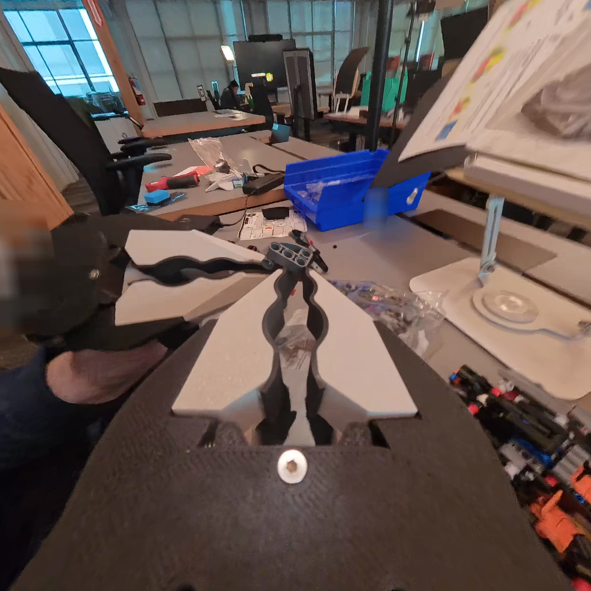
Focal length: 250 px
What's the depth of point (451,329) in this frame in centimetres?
About 33.0 cm
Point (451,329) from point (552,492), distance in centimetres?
About 18.6 cm
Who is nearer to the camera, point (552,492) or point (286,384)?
Point (552,492)
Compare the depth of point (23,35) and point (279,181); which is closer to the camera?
Point (279,181)
